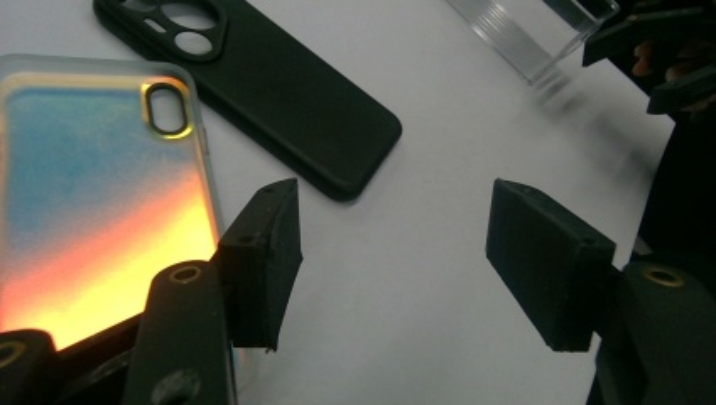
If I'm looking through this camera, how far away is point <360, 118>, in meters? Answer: 0.212 m
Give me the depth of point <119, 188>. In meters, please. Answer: 0.147 m
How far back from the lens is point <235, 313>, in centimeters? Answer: 7.7 cm
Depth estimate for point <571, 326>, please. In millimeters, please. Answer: 76 mm
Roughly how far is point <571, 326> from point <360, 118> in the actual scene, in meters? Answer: 0.161 m
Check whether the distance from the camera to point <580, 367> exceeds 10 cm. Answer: yes
